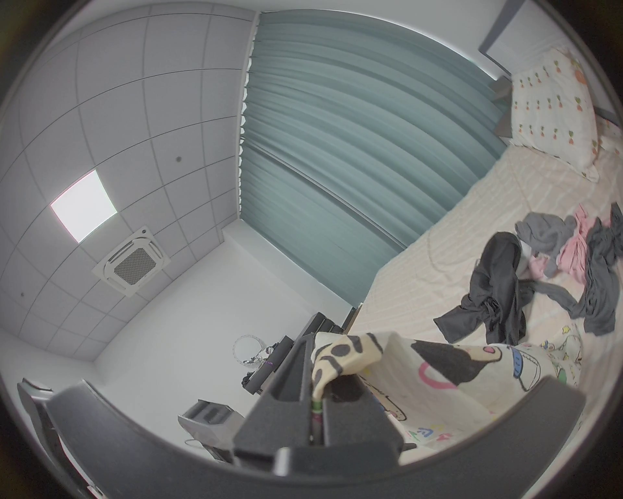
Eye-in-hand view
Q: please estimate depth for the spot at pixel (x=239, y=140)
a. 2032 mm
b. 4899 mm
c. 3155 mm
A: a. 2032 mm
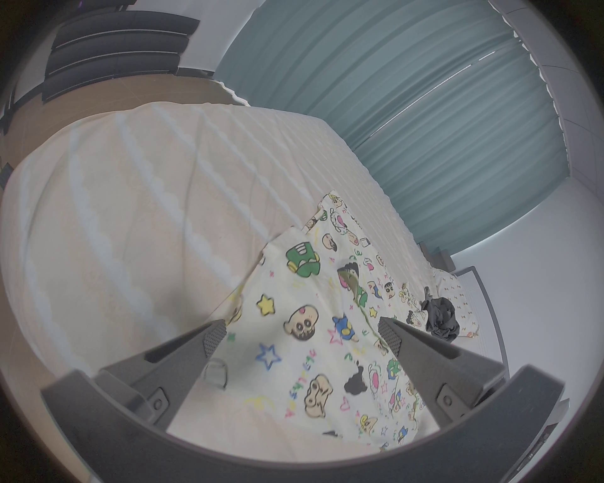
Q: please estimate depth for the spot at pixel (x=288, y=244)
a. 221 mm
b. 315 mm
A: a. 221 mm
